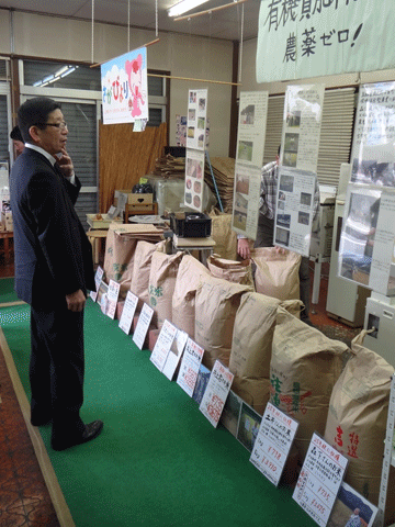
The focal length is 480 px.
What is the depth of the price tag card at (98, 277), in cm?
470.3
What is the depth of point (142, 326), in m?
3.613
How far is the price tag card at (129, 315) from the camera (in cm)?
388.7
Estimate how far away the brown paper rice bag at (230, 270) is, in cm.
319.5
